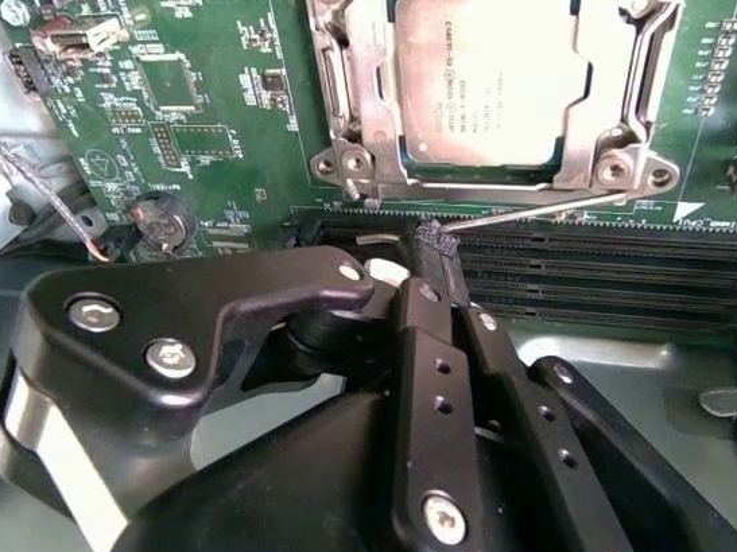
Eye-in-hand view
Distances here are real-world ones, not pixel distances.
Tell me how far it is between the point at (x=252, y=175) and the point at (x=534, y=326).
I get 10.8 cm.

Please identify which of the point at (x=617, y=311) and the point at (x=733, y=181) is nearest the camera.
Going with the point at (x=733, y=181).

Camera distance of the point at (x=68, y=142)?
The camera is 18.8 cm from the point at (x=68, y=142).

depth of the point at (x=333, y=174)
The camera is 16.5 cm from the point at (x=333, y=174).

